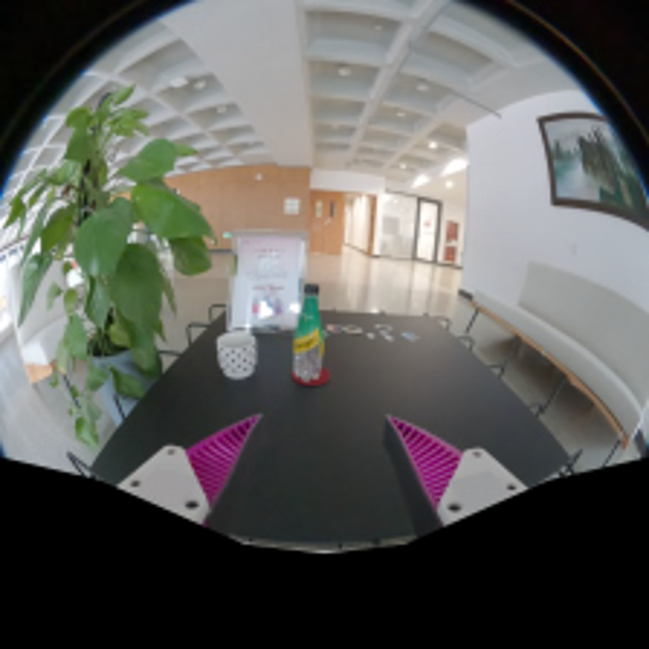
Looking at this photo, what's the depth of the surface at x=288, y=192? A rough figure will do. Use a full sentence. Looking through the camera, the surface at x=288, y=192 is about 6.5 metres away.
Is it the surface at x=296, y=186 or the surface at x=181, y=233 that's farther from the camera? Use a full sentence. From the camera's viewpoint, the farther of the surface at x=296, y=186 and the surface at x=181, y=233 is the surface at x=296, y=186.
When you look at this photo, can you tell me which of the two, the surface at x=380, y=465 or the surface at x=473, y=354, is positioned farther away from the camera that took it? Use a full sentence. Out of the surface at x=380, y=465 and the surface at x=473, y=354, the one further from the camera is the surface at x=473, y=354.
Which is nearest the camera out of the surface at x=256, y=114 and the surface at x=421, y=155? Use a full sentence. Out of the surface at x=256, y=114 and the surface at x=421, y=155, closest to the camera is the surface at x=256, y=114.
What is the Euclidean distance between the surface at x=256, y=114 and the surface at x=421, y=155? A rough figure will do. Use a full sentence. distance from the surface at x=256, y=114 to the surface at x=421, y=155 is roughly 3.9 metres
